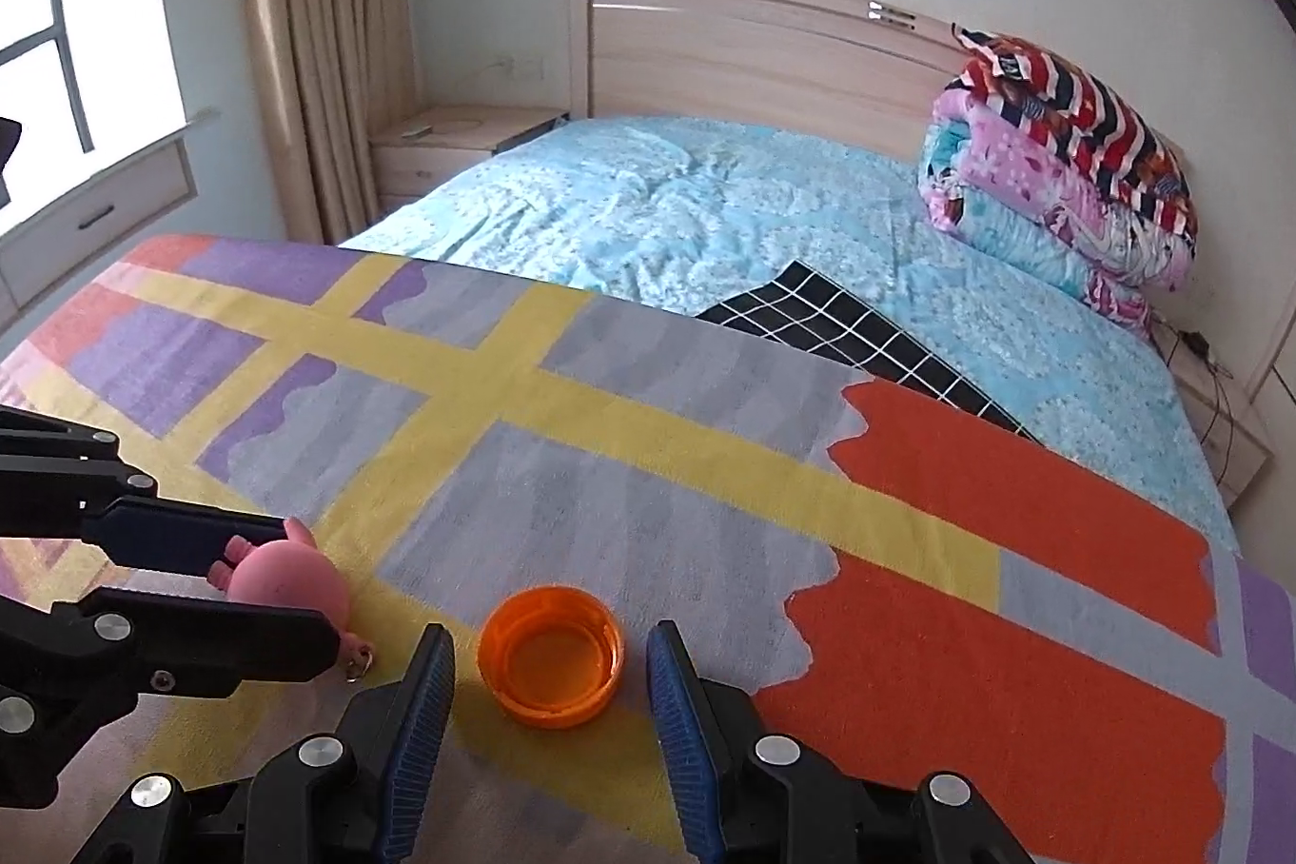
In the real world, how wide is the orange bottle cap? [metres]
Roughly 0.031 metres
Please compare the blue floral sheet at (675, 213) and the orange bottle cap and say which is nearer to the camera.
The orange bottle cap
